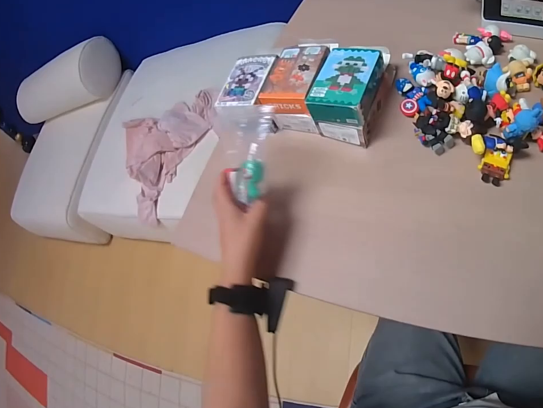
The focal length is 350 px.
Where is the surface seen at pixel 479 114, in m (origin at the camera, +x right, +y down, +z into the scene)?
(0.274, -0.119, 0.398)

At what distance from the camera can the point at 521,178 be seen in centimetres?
37.4

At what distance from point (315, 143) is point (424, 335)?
15.14 inches

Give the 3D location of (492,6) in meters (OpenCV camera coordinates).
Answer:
(0.359, -0.341, 0.440)

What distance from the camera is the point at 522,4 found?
40.9 cm

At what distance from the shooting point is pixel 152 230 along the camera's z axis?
124.8 centimetres

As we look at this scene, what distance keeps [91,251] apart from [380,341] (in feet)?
5.238

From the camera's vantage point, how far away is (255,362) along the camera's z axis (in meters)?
0.401

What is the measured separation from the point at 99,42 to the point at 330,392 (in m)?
1.886

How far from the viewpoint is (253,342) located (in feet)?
1.341

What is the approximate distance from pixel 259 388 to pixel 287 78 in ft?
1.401

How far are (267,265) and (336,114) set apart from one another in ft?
0.745

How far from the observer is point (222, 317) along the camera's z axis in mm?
400

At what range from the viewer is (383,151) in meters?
0.480

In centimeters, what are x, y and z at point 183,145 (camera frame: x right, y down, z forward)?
(-31.5, -19.6, 119.8)

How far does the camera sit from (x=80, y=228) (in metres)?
1.569

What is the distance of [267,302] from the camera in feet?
1.426
